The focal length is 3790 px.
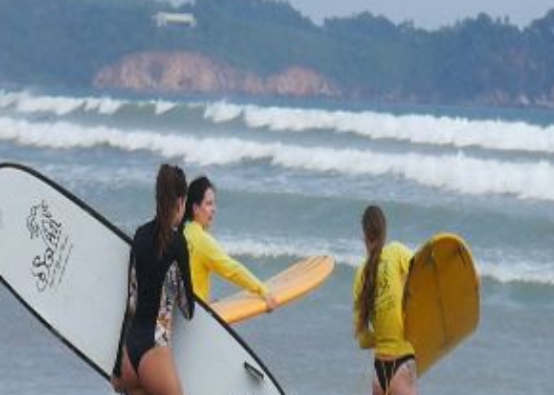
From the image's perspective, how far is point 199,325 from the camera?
51.1 feet

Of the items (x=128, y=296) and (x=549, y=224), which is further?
(x=549, y=224)

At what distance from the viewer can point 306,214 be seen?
50146mm

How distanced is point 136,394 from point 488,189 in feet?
155

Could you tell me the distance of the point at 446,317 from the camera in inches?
688

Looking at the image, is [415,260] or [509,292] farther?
[509,292]

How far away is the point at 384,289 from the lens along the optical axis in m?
16.2

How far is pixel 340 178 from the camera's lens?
66.1 meters

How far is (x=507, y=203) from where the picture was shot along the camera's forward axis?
56.4 m

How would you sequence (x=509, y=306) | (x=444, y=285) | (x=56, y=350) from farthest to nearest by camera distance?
(x=509, y=306), (x=56, y=350), (x=444, y=285)

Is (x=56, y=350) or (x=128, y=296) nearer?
(x=128, y=296)

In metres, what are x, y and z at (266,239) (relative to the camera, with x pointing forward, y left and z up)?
(44.43, 0.12, -0.49)

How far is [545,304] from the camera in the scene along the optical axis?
106 ft

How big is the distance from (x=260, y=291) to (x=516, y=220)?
32.5 meters

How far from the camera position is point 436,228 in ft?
156

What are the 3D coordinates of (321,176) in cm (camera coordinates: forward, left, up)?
(6767, -80, 37)

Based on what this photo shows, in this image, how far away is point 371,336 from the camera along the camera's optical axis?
54.1 ft

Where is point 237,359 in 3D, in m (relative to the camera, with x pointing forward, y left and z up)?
(15.86, 0.16, -0.68)

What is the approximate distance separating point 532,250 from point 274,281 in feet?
75.9

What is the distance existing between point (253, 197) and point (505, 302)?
71.5ft

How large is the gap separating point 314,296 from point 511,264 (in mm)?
7045

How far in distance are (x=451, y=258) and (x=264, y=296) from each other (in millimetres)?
1838

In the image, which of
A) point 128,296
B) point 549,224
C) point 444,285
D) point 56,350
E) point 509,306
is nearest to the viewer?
point 128,296
